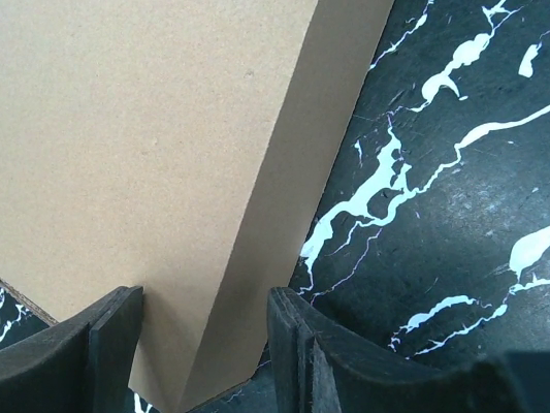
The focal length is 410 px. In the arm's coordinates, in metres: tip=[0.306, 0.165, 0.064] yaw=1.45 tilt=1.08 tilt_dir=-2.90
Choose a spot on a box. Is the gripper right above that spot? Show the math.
Box: pixel (155, 137)
Where the gripper would land: (201, 295)
Offset right in the picture ≈ -0.010 m
Offset up in the picture ≈ 0.056 m
Picture right, in the arm's axes = (cos(yaw), sin(yaw)) = (cos(1.45), sin(1.45)) = (0.121, 0.993)
Picture up, in the arm's axes = (-sin(yaw), cos(yaw)) = (-0.993, 0.121)
Move = offset right × picture right + offset up × picture up = -0.010 × (0.121, 0.993) + 0.056 × (-0.993, 0.121) = (-0.057, -0.003) m
New position = tip + move = (0.306, 0.165) + (-0.057, -0.003) = (0.249, 0.162) m
Length of the move = √((-0.057)² + (-0.003)²) = 0.057 m
Lined up (within 0.02 m)? 0.057 ≥ 0.02, so no
